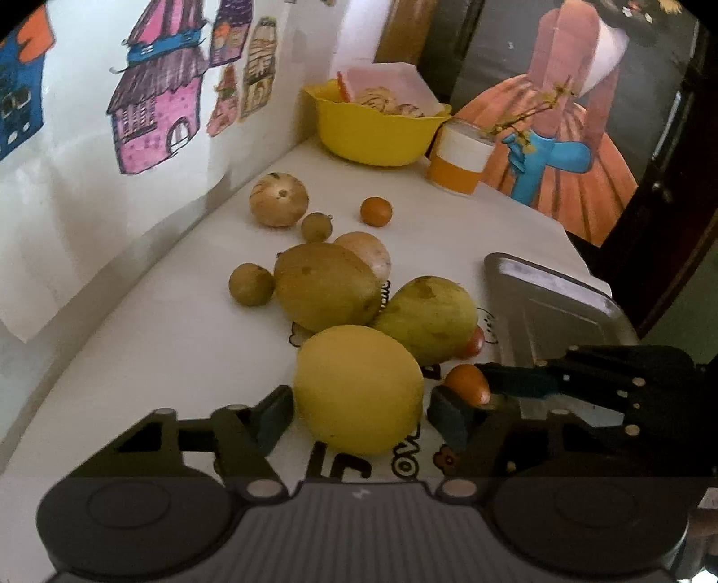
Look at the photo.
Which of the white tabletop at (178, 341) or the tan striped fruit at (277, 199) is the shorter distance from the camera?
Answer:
That would be the white tabletop.
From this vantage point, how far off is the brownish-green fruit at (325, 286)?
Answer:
Around 17.5 centimetres.
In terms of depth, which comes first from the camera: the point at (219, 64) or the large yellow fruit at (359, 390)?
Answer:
The large yellow fruit at (359, 390) is closer to the camera.
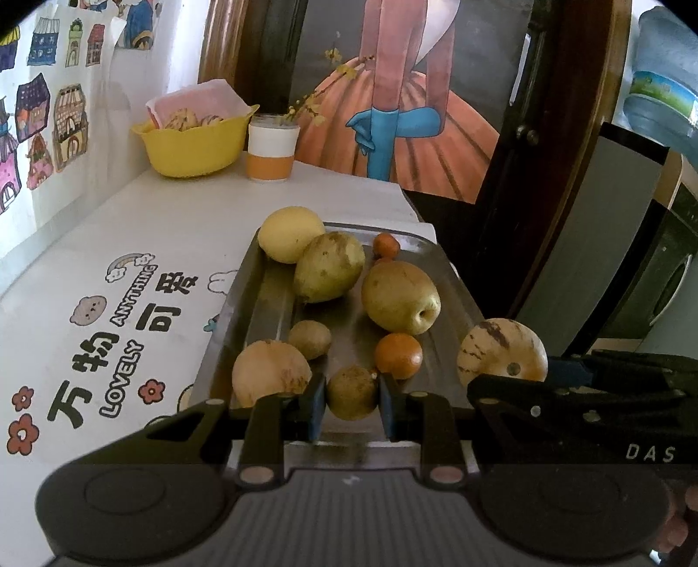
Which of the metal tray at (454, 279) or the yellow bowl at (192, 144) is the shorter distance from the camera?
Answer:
That would be the metal tray.
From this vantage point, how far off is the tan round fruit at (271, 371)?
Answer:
Around 16.3 centimetres.
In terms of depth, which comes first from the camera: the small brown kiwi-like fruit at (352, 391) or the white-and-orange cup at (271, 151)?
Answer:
The small brown kiwi-like fruit is closer to the camera.
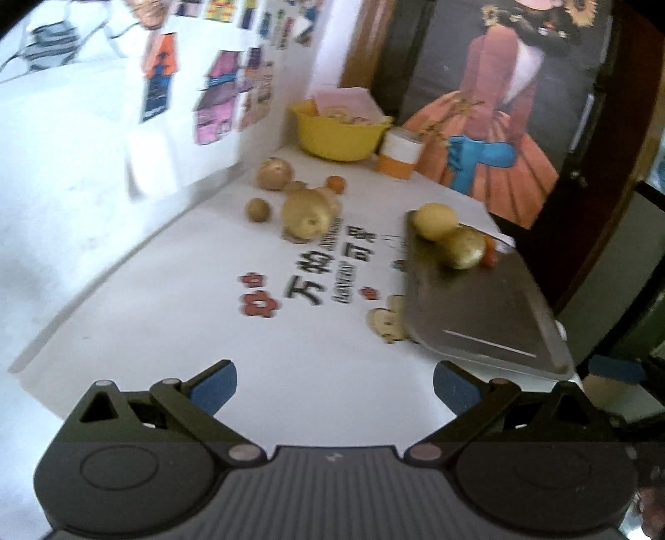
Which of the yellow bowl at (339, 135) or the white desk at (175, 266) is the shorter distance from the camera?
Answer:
That would be the white desk.
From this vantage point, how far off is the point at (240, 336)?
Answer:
Around 21.4 centimetres.
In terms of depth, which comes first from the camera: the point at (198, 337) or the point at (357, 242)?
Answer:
The point at (198, 337) is closer to the camera.
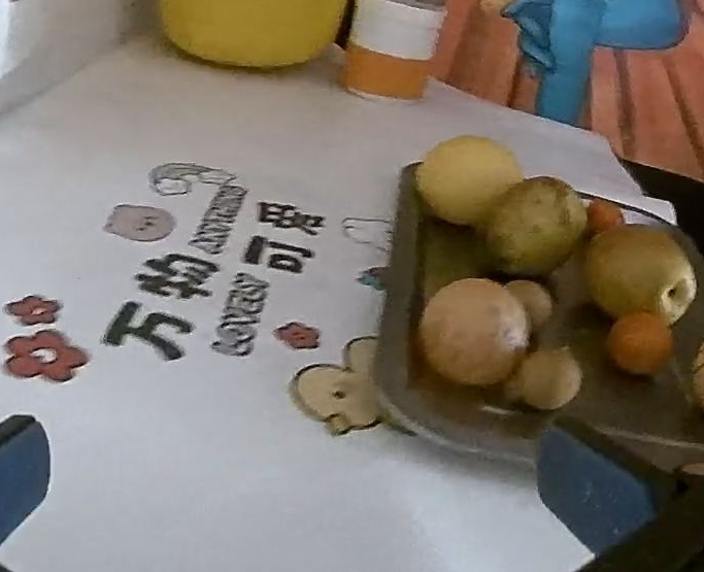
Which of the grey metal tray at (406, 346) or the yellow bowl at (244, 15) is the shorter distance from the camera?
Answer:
That would be the grey metal tray.
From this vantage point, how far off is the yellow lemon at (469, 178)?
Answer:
Around 44.2 centimetres.
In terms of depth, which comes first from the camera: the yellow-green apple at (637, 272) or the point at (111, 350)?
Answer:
The point at (111, 350) is closer to the camera.
